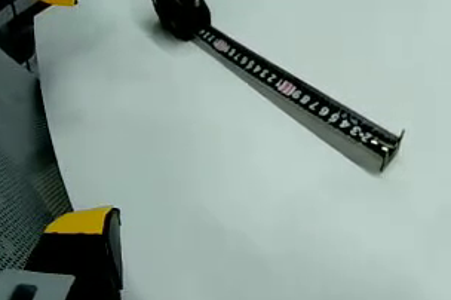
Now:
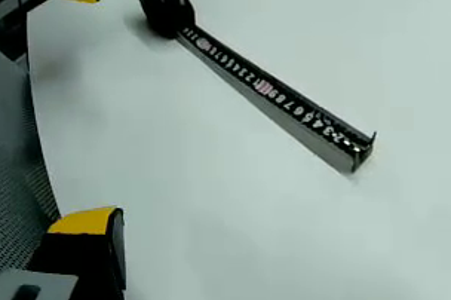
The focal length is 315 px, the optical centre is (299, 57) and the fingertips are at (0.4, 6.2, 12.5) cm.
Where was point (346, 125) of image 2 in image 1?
[373, 124]
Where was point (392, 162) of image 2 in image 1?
[418, 161]
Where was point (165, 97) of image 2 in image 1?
[183, 99]
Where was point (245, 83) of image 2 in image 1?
[267, 84]
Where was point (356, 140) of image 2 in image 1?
[384, 140]
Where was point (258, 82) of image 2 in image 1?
[281, 83]
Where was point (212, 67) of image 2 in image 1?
[232, 68]
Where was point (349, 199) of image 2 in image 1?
[371, 199]
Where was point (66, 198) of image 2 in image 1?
[80, 201]
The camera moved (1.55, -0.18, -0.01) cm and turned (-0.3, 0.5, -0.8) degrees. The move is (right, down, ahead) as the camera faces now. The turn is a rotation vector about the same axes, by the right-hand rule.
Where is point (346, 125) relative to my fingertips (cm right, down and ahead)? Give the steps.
In image 1: (373, 124)
Lens distortion: small
Corrected for the turn = (373, 124) rotated by (0.3, -0.5, 0.8) degrees = (369, 123)
Shift in x = 369 - 346 = 23 px
Pixels from centre = 369 - 299 = 70 px
Depth = (focal length · move right - pixels from centre · move ahead) / shift = (315 · 1.55 - 70 · (-0.01)) / 23 = (488.25 - (-0.7)) / 23 = 488.95 / 23 = 21.3 cm
Right of the camera = (x - centre x) · depth / focal length = (346 - 299) · 21.3 / 315 = 3.2 cm
Down from the camera = (y - centre y) · depth / focal length = (125 - 57) · 21.3 / 315 = 4.6 cm
Offset = (right, down, depth) - fingertips = (3.2, 4.6, 21.3) - (0.4, 6.2, 12.5) = (2.8, -1.6, 8.8) cm
Between the fingers? no
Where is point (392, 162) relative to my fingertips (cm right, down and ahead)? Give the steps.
In image 1: (418, 161)
Lens distortion: too large to triangulate
Estimated depth ≈ 20.8 cm
Right of the camera ≈ 6.6 cm
Down from the camera ≈ 7.4 cm
Offset = (right, down, depth) - fingertips = (6.6, 7.4, 20.8) - (0.4, 6.2, 12.5) = (6.2, 1.2, 8.3) cm
Between the fingers? no
